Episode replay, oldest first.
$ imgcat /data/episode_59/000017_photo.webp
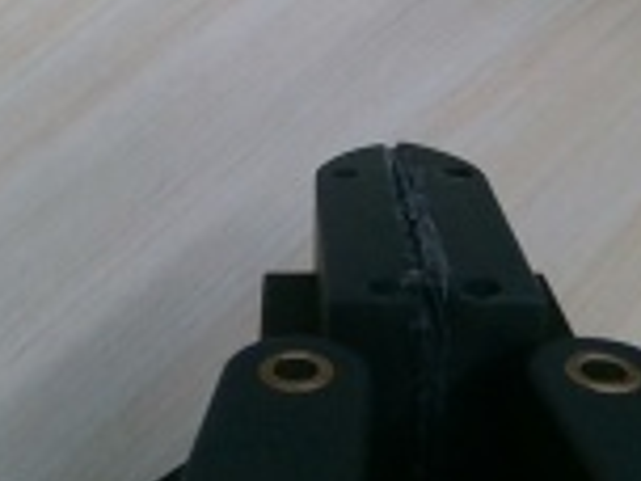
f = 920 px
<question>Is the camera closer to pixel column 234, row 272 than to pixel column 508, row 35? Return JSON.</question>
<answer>{"estimate": true}</answer>
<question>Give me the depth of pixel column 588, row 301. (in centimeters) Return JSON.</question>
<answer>{"estimate_cm": 16}</answer>
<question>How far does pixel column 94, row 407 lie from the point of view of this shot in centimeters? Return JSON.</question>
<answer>{"estimate_cm": 15}</answer>
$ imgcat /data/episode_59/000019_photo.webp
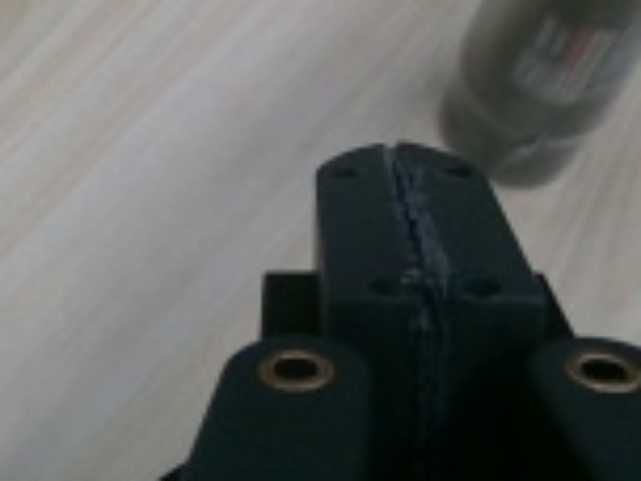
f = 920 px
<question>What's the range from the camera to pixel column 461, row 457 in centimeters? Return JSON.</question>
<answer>{"estimate_cm": 9}</answer>
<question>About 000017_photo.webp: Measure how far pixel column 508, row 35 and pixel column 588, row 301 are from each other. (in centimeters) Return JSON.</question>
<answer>{"estimate_cm": 6}</answer>
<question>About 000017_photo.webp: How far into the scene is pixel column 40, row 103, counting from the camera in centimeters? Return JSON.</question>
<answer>{"estimate_cm": 16}</answer>
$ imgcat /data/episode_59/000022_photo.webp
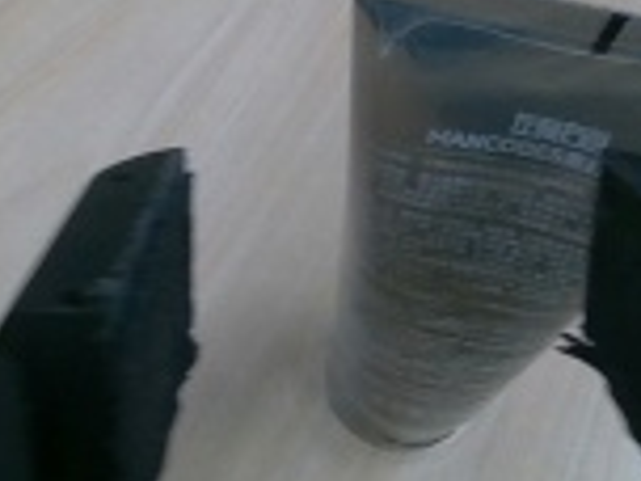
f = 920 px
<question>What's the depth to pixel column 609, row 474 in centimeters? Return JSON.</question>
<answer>{"estimate_cm": 23}</answer>
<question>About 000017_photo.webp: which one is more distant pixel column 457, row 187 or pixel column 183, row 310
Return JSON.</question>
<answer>{"estimate": "pixel column 183, row 310"}</answer>
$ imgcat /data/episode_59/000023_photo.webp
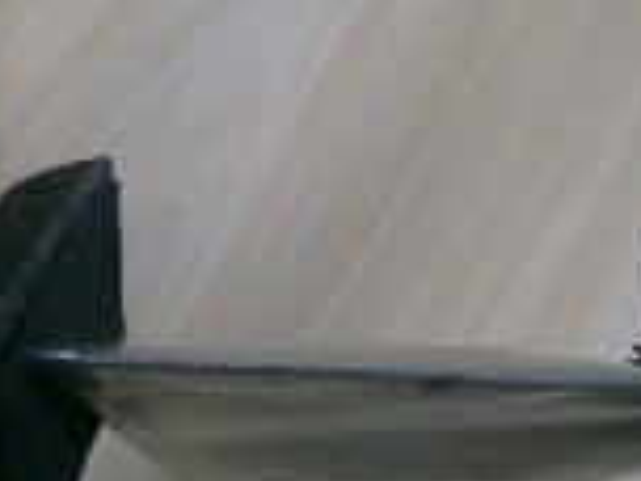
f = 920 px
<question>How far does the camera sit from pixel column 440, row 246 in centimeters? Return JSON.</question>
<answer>{"estimate_cm": 25}</answer>
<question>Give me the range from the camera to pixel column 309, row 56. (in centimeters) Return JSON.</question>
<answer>{"estimate_cm": 27}</answer>
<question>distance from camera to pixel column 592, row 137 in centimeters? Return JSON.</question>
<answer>{"estimate_cm": 27}</answer>
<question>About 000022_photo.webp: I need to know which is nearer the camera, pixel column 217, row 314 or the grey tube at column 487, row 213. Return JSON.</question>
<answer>{"estimate": "grey tube at column 487, row 213"}</answer>
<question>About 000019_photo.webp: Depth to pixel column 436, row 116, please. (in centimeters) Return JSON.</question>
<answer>{"estimate_cm": 24}</answer>
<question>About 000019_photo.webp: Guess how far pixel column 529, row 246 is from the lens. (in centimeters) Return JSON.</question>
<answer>{"estimate_cm": 22}</answer>
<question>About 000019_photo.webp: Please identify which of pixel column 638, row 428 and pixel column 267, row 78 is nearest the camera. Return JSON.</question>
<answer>{"estimate": "pixel column 638, row 428"}</answer>
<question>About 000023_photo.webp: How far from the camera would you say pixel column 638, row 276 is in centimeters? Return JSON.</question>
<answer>{"estimate_cm": 25}</answer>
